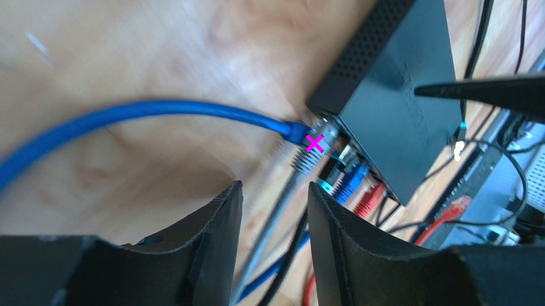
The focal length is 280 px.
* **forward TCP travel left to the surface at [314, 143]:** 2 cm
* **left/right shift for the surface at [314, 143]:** Right by 2 cm
